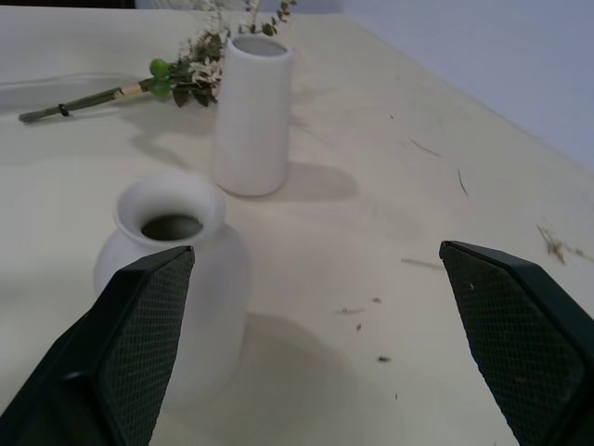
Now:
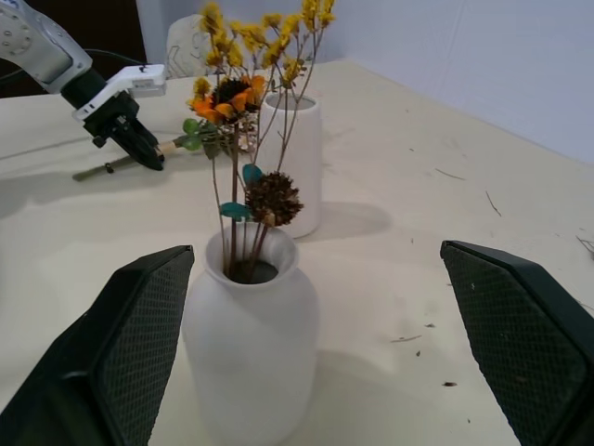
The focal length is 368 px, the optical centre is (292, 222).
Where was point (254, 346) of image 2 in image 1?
hidden
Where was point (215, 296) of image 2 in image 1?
[128, 250]
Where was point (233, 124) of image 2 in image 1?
moved
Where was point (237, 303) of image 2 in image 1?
hidden
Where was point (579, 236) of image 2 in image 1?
[541, 225]
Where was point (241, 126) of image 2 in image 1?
moved
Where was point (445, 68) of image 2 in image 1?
[440, 36]
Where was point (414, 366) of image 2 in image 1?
[353, 339]
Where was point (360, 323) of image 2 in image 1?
[305, 291]
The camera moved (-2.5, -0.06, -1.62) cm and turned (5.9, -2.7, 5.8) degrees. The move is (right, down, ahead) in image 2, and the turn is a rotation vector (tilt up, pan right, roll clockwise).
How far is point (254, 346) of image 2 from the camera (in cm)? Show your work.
Match in image 1: hidden, so can't triangulate
Depth ≈ 18.0 cm
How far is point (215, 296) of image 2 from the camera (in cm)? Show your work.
Match in image 1: (128, 250)
Lens distortion: small
With the camera's turn undone = (128, 250) rotated by (-5.9, 2.7, -5.8) degrees = (152, 303)
Shift in x = 152 − 215 = -63 px
Pixels from centre = 152 − 292 = -140 px
Depth = (focal length × move right − pixels from centre × move ahead) / shift = (368 × (-2.5) − (-140) × (-1.62)) / (-63) = (-920 − 226.8) / (-63) = -1146.8 / (-63) = 18.2 cm
